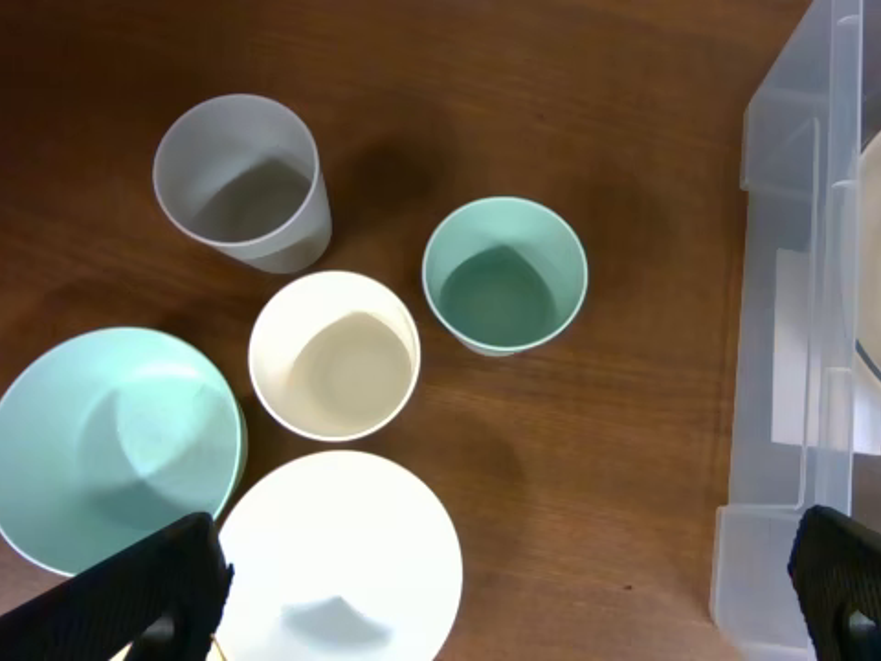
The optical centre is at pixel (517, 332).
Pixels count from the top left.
Prompt: Could you work out the 3D offset from the gripper's fingertips to the green cup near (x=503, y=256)? Three numbers please, in mm, along the camera axes: x right, y down, z forward.
Response: (-6, -79, 258)

